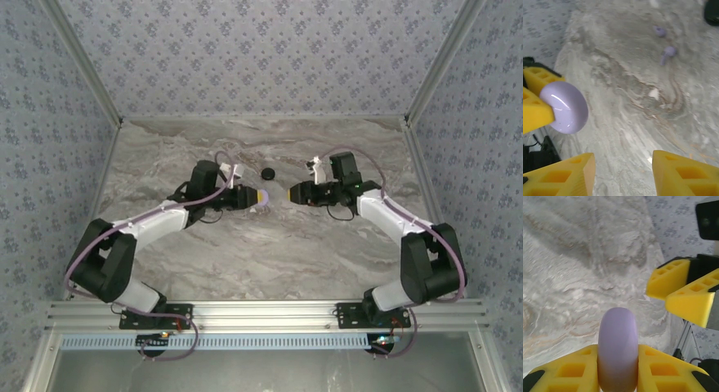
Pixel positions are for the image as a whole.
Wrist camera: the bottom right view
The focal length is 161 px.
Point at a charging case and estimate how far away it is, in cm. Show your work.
Pixel: (617, 331)
Endpoints: (598, 349), (637, 349)
Apparent size = 637 − 598 = 39 px
True size ≈ 1.9 cm
Depth = focal length × true size / apparent size = 161 × 1.9 / 39 = 7.8 cm
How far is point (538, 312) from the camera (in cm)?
20.2
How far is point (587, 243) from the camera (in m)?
0.297
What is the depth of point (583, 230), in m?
0.297
